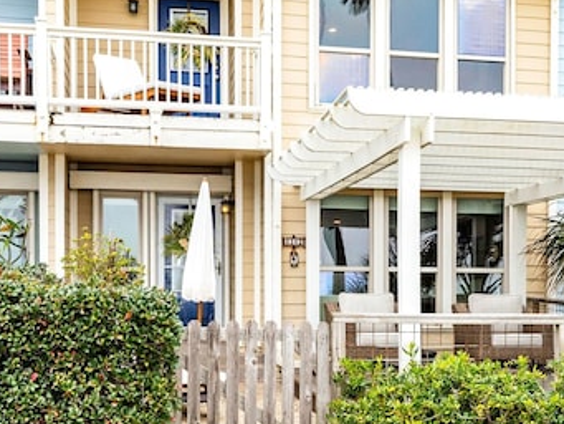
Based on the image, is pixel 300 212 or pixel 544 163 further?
pixel 300 212

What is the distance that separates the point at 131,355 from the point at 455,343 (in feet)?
14.5

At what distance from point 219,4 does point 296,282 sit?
164 inches

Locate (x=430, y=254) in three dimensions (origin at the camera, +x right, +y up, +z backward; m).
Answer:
(2.09, -0.59, -11.05)

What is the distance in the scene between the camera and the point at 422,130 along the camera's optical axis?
6.55 m

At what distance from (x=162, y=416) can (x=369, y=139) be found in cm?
327

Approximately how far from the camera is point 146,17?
11.1 m

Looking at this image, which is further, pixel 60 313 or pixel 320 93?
pixel 320 93

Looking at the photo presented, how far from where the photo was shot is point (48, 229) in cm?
1032

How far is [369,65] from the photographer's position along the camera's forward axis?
414 inches

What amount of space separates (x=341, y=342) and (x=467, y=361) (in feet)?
3.23

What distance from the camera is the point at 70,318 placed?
5304 mm

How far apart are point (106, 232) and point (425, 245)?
4427 mm

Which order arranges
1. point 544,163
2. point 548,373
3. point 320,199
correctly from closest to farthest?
point 548,373 → point 544,163 → point 320,199

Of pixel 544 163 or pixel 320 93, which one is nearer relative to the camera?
pixel 544 163

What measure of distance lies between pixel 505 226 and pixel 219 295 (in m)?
4.13

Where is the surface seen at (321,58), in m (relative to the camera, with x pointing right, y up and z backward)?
(0.53, 2.04, -10.44)

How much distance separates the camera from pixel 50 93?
9229 mm

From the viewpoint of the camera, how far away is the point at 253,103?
32.5ft

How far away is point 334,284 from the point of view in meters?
10.8

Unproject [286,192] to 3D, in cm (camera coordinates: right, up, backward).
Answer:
(7, 25, -1039)

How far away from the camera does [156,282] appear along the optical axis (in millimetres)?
11279

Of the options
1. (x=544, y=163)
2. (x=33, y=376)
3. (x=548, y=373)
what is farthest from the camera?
(x=544, y=163)
